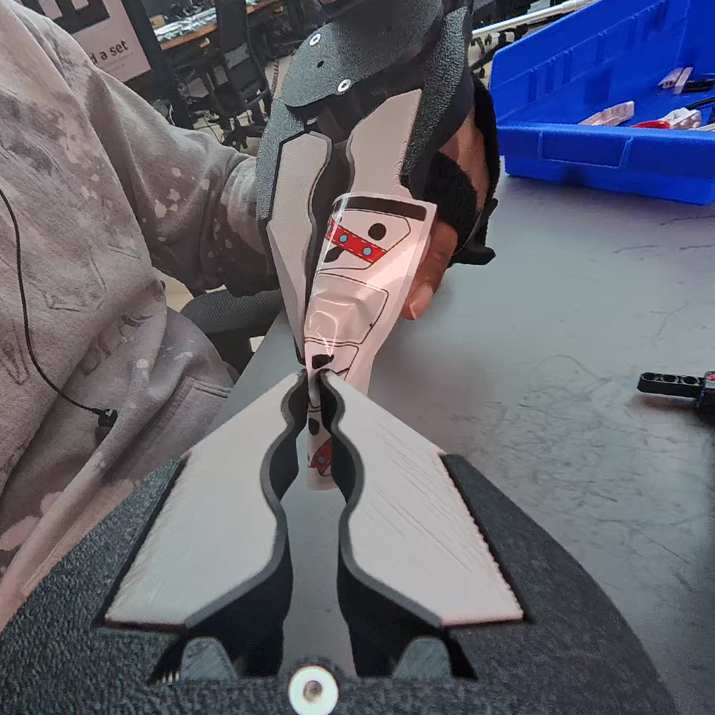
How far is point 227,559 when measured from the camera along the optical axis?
6.6cm

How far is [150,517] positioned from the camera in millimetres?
73

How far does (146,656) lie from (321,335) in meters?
0.109

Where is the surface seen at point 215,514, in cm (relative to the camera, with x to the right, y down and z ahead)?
(-2.7, 3.0, 7.5)

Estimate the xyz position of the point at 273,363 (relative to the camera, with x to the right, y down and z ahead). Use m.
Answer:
(-0.068, 0.008, 0.332)

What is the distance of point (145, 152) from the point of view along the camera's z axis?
36.4 centimetres

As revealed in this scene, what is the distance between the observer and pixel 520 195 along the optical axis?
452 millimetres

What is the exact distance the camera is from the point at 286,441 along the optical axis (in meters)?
0.098

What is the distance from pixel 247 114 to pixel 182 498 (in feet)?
15.764

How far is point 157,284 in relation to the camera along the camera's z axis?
1.145 feet

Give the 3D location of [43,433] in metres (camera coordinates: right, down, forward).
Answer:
(-0.189, 0.047, 0.235)

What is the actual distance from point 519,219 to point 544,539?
15.16 inches

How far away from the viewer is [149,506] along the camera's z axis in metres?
0.076

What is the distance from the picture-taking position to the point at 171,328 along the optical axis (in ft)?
1.179

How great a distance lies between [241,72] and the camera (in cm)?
323.5
